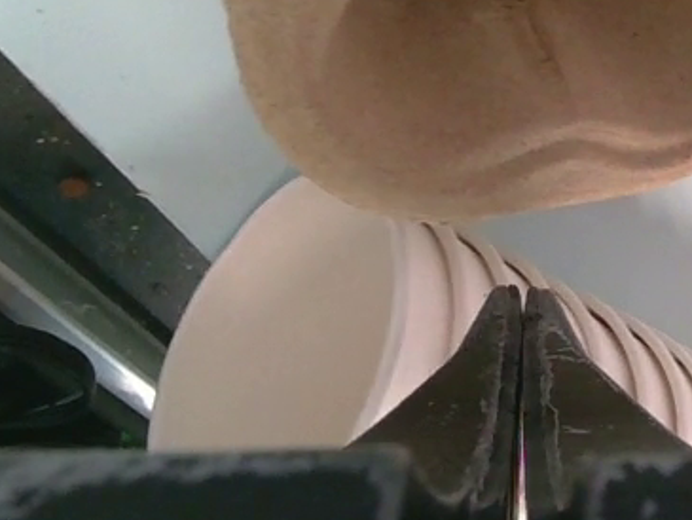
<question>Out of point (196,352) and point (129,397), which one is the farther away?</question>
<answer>Point (129,397)</answer>
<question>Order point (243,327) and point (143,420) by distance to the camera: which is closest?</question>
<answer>Point (243,327)</answer>
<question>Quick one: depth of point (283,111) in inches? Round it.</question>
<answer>5 inches</answer>
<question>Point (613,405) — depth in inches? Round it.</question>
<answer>3 inches</answer>
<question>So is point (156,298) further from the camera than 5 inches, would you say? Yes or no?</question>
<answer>Yes</answer>
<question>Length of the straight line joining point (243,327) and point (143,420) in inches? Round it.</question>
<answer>3 inches</answer>
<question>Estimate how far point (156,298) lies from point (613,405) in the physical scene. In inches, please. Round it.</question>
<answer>7 inches</answer>
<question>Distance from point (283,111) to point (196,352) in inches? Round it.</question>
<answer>4 inches</answer>
